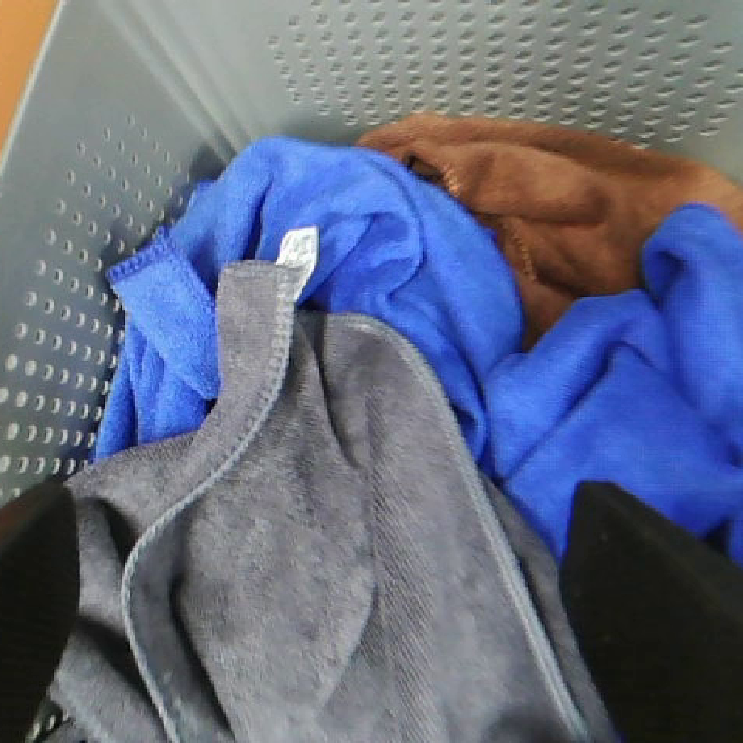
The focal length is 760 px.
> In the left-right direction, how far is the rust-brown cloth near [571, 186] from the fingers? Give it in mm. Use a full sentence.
With respect to the gripper tips, the lateral displacement of the rust-brown cloth near [571, 186] is 105mm right.
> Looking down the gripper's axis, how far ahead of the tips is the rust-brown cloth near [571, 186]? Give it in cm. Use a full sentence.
The along-axis distance from the fingertips to the rust-brown cloth near [571, 186] works out to 21.0cm.
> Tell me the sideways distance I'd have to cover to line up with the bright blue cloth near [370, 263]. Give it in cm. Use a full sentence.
The lateral offset of the bright blue cloth near [370, 263] from the gripper fingertips is 2.2cm right.
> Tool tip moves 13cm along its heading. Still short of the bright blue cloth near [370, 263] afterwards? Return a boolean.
True
